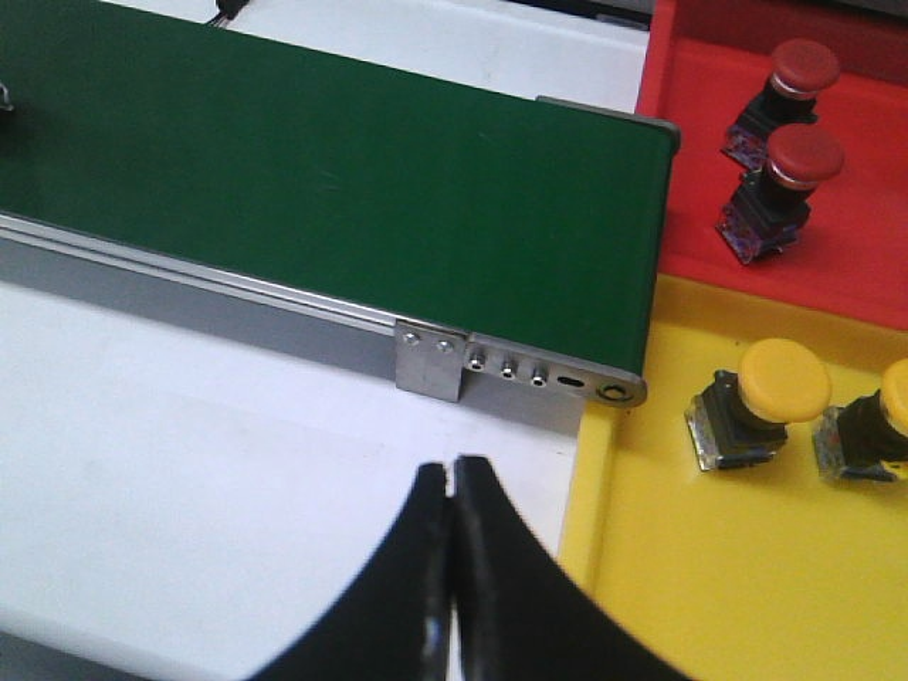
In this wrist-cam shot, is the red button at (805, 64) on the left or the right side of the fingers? Right
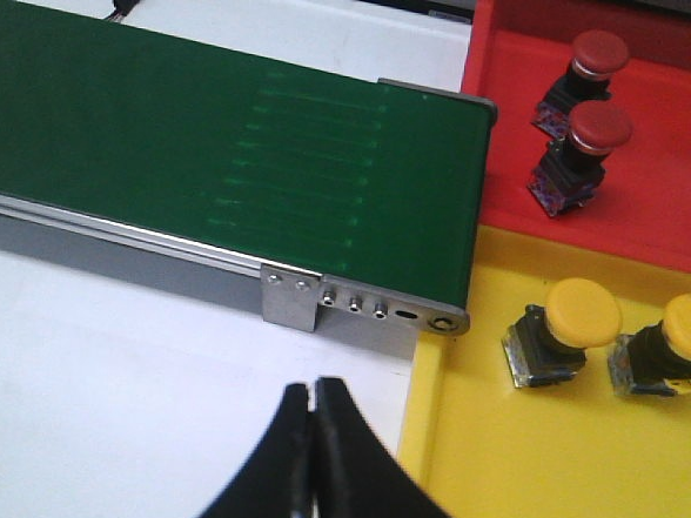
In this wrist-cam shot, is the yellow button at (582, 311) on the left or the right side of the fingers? Right
